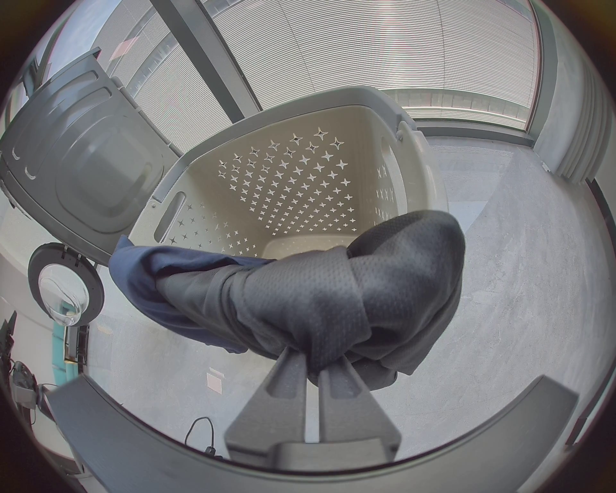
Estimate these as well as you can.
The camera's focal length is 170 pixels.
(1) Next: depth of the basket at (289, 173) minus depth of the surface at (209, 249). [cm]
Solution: -4.6 cm
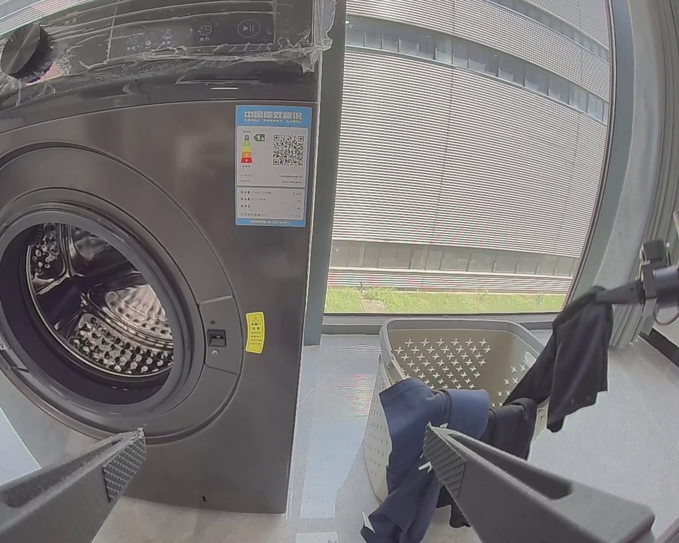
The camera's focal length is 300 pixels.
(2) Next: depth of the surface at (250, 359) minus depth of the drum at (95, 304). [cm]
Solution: -21.4 cm
